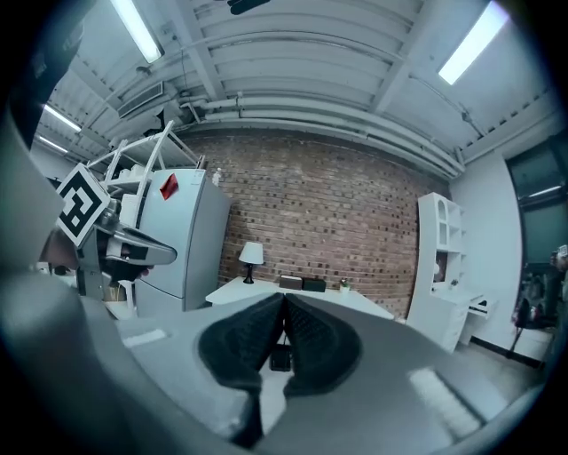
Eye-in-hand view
camera distance difference the surface at (307, 247) vs the desk at pixel (266, 288) ... 0.24m.
the surface at (213, 161) depth from viewpoint ... 1.51m.
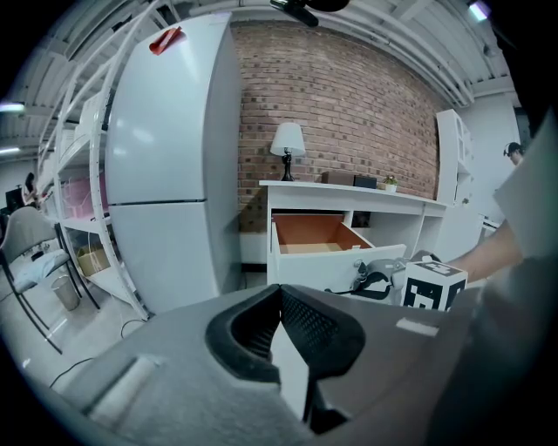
camera distance difference the lamp at pixel (287, 144) vs the tall white fridge at pixel (166, 173) ... 0.36m.
the open drawer at pixel (328, 260) depth from viewpoint ... 0.22m.
